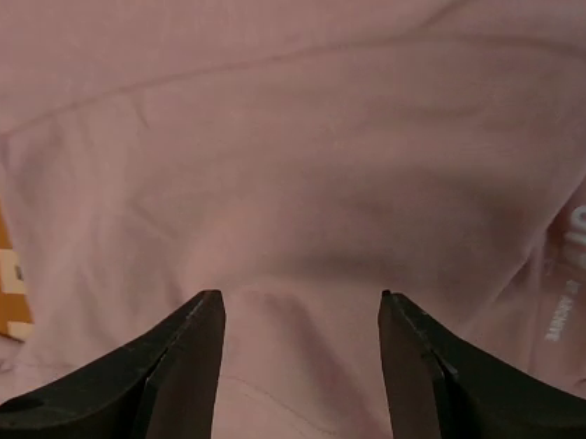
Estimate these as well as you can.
Query: How far back from the lens is the surface at <516, 78>? Round it.
Result: 18 centimeters.
Query: How far off is the surface at <209, 333> from the surface at <388, 203>? Round it.
Result: 9 centimeters.
Query: what is distance of the surface at <501, 373> to the camera
Round it.
Result: 9 centimeters.
Query: Depth estimate for the surface at <388, 203>, please. Round it.
Result: 19 centimeters.
Query: Estimate the distance from the camera to the surface at <418, 158>. Round it.
Result: 19 centimeters.
Query: What is the depth value of the surface at <209, 333>? Round it.
Result: 13 centimeters.
Query: what depth is the surface at <320, 125> at
Round it.
Result: 19 centimeters.
Query: The surface at <404, 77>: more than 9 centimeters from the lens or not? Return a boolean.
Result: True
